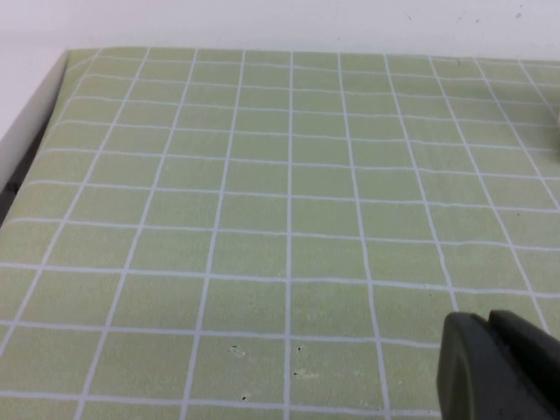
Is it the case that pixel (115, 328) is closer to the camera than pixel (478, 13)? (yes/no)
Yes
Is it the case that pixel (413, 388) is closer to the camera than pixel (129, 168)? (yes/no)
Yes
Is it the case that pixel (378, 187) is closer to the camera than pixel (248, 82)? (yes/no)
Yes
